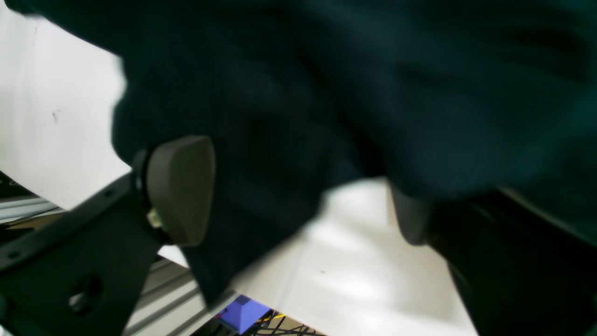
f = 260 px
(1) Give me the range from the camera to pixel column 14, row 21. I need it in inches.
Solution: 11
(2) Give me the range from the camera to pixel column 39, row 124. I need it in inches.
Solution: 11
(3) Give me the range from the camera to pixel column 94, row 115. I need it in inches.
Solution: 9
(4) Give me the range from the camera to pixel column 105, row 143. I need it in inches.
Solution: 9
(5) Give me the range from the camera to pixel column 29, row 166. I need it in inches.
Solution: 12
(6) Give me the range from the camera to pixel column 110, row 80. I need it in inches.
Solution: 9
(7) What depth would a depth sensor at the camera report for pixel column 25, row 130? I need it in inches.
Solution: 12
